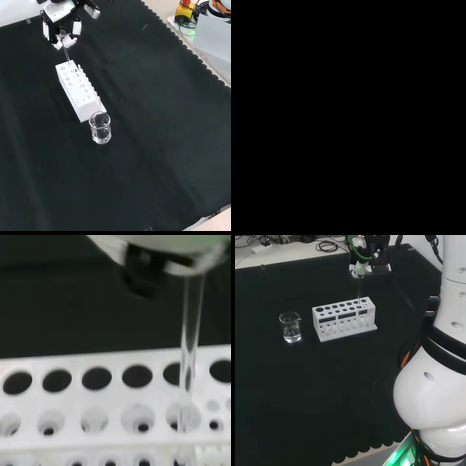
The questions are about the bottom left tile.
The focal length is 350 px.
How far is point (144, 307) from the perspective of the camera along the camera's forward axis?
401mm

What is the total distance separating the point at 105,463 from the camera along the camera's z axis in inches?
11.53

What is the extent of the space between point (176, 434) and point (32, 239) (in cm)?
38.8

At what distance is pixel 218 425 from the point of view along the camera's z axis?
0.219m

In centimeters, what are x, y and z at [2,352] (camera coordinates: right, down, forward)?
(-12.2, 0.2, 38.4)

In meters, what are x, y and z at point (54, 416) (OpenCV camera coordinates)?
(-0.041, 0.045, 0.237)

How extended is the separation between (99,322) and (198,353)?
169 mm

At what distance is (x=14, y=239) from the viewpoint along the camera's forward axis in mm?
506

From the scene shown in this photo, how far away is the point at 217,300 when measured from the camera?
39.4 cm

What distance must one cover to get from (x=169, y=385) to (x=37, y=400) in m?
0.090

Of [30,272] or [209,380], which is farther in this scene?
[30,272]

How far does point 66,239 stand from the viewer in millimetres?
493

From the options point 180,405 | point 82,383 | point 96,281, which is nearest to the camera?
point 180,405

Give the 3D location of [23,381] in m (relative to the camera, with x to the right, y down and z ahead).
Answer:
(-0.075, 0.026, 0.288)

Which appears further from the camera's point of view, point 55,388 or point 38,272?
point 38,272

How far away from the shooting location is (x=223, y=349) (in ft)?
0.809

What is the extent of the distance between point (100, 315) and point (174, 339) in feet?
0.294

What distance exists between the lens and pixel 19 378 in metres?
0.286

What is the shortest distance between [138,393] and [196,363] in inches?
1.81

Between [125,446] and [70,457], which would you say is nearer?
[125,446]

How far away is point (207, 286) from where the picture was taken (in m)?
0.409

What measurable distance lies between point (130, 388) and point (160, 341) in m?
0.142

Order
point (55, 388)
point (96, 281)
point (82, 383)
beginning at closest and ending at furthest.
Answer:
point (82, 383) < point (55, 388) < point (96, 281)
